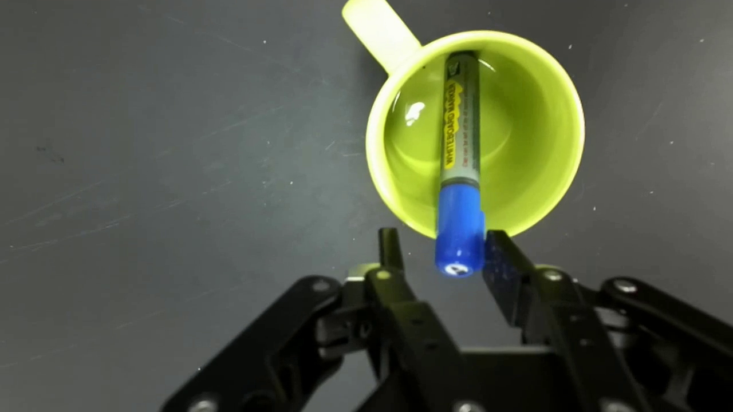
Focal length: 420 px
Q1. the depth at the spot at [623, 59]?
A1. 24.2 cm

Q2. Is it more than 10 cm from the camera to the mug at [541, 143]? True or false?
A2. true

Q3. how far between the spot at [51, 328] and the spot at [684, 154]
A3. 48.1 cm

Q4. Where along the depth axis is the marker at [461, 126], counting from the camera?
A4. 20.0 cm

